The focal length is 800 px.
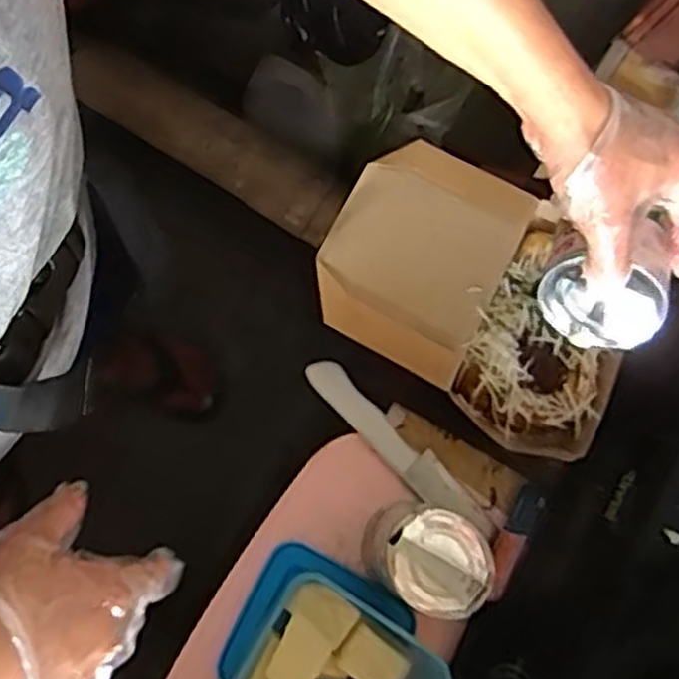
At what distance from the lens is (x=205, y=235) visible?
146.2cm

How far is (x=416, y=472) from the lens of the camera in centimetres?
70.8

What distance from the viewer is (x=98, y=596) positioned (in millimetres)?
408

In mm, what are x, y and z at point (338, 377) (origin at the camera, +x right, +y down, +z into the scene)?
(-8, 28, 699)

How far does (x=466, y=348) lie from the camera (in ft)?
2.217

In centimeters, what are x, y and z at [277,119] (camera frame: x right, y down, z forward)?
(-11.0, -37.1, 130.0)

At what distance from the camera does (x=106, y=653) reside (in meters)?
0.419

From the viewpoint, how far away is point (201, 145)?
1264 millimetres

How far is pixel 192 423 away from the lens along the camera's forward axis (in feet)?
4.780

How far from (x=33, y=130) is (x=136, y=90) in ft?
3.410

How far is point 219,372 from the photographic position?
1.463m

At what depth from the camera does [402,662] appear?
645 mm

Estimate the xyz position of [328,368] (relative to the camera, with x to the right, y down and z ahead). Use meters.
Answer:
(-0.016, 0.021, 0.697)

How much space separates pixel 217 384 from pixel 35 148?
47.53 inches
